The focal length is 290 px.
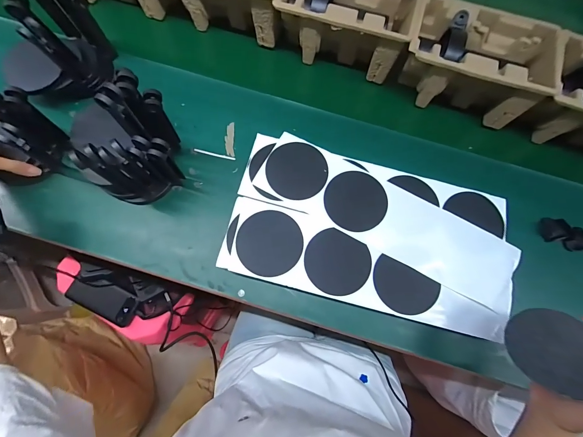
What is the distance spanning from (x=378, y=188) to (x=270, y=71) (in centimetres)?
35.5

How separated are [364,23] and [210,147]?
1.024 feet

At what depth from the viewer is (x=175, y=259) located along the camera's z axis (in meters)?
0.422

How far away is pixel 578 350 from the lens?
0.294m

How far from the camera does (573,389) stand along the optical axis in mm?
272

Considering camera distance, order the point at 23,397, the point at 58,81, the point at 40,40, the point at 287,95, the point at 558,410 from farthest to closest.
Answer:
the point at 287,95 > the point at 58,81 > the point at 40,40 > the point at 558,410 > the point at 23,397

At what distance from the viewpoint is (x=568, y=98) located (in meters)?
0.442

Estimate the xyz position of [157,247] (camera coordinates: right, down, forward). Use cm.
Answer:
(-20.0, 4.3, 42.8)

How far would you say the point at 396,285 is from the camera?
0.400 metres

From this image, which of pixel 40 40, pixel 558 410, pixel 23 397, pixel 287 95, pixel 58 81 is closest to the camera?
pixel 23 397

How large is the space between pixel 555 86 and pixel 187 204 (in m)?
0.586

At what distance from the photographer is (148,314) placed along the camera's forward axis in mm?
640

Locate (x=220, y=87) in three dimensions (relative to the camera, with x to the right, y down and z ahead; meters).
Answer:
(-0.129, -0.240, 0.520)

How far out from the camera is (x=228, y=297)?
41.4 cm

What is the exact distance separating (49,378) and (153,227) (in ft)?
1.318

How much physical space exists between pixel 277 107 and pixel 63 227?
0.393 meters

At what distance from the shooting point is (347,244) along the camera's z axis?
41.2 cm

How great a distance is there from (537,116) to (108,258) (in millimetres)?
723

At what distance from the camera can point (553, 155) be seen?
543mm

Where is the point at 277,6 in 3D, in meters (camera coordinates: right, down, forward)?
(-0.023, -0.332, 0.442)

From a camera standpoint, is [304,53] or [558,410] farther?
[304,53]

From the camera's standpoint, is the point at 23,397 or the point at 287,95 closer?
the point at 23,397
